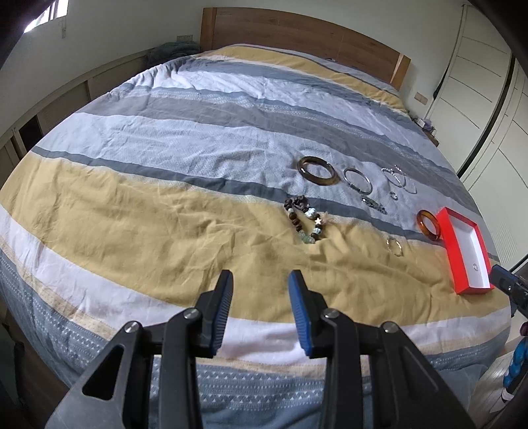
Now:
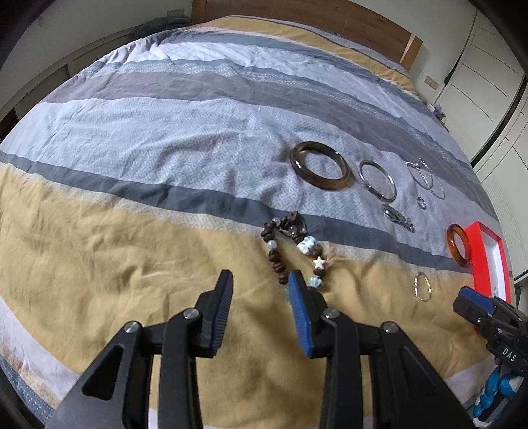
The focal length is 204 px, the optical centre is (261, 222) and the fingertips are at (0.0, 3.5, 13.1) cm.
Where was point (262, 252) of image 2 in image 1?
[285, 214]
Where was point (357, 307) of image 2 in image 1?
[343, 248]
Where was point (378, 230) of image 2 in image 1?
[355, 207]
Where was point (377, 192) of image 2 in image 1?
[356, 187]
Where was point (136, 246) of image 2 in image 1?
[208, 211]
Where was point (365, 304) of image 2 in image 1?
[349, 247]
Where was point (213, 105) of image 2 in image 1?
[242, 131]
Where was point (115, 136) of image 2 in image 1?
[174, 147]
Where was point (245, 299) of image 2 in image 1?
[278, 237]
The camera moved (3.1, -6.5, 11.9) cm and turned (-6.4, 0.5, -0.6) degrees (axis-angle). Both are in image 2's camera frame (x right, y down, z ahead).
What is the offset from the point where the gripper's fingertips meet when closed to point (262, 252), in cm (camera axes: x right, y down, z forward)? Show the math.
In image 1: (285, 214)
Lens distortion: small
Corrected for the turn = (285, 214) rotated by (6.4, -0.5, 0.6) degrees = (284, 191)
Shift in y = 191 - 252 = -61 px
Pixels from centre = 191 - 222 = -31 px
Depth = (focal length * move down - pixels from centre * move ahead) / shift = (204 * (-6.5) - (-31) * 11.9) / (-61) = (-1326 - (-368.9)) / (-61) = -957.1 / (-61) = 15.7 cm
Right of the camera = (x - centre x) * depth / focal length = (262 - 261) * 15.7 / 204 = 0.1 cm
Down from the camera = (y - centre y) * depth / focal length = (252 - 222) * 15.7 / 204 = 2.3 cm
Offset = (right, down, depth) - fingertips = (0.1, 2.3, 15.7) - (0.0, 3.5, 13.1) = (0.1, -1.2, 2.6) cm
Would the fingertips close on that exact spot? no
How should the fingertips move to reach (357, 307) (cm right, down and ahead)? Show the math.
In image 1: (343, 248)
Lens distortion: too large to triangulate
Depth by eye ~ 14.6 cm
Right of the camera ~ 8.0 cm
Down from the camera ~ 7.2 cm
Offset = (right, down, depth) - fingertips = (8.0, 7.2, 14.6) - (0.0, 3.5, 13.1) = (8.0, 3.7, 1.5) cm
Would the fingertips close on that exact spot? no
